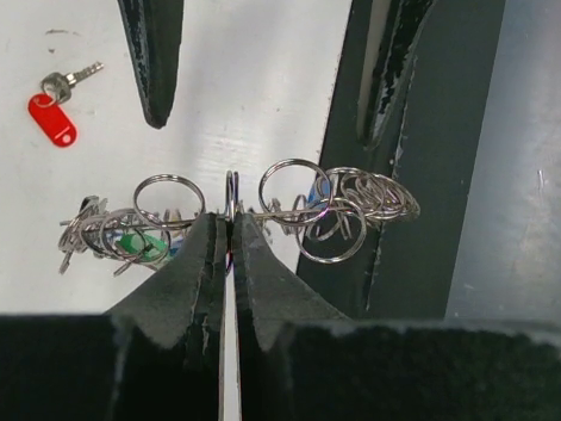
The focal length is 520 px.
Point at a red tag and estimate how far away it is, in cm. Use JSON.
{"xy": [49, 116], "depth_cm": 41.2}
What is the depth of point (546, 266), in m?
0.425
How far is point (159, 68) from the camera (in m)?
0.144
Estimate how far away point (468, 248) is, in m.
0.423
